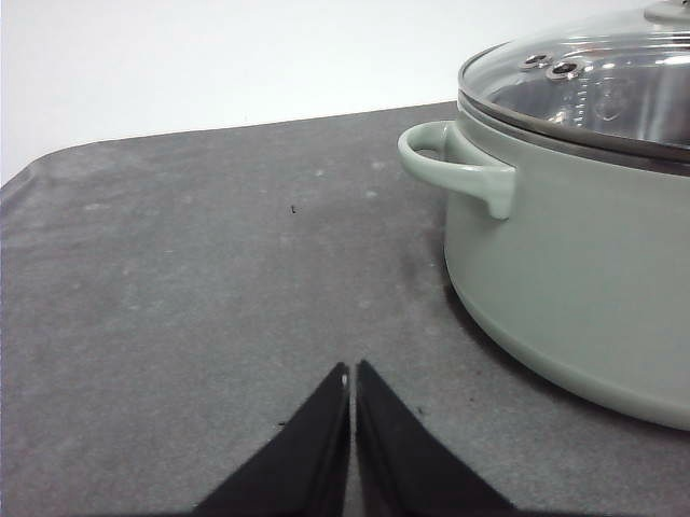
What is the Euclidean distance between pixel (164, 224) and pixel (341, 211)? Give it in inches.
6.7in.
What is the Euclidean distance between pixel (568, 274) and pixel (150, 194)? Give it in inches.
18.1in.
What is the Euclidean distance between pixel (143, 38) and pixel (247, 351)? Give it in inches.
20.8in.
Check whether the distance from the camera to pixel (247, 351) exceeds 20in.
No.
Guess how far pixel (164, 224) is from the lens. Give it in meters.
0.469m.
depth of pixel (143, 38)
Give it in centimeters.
64.8cm.
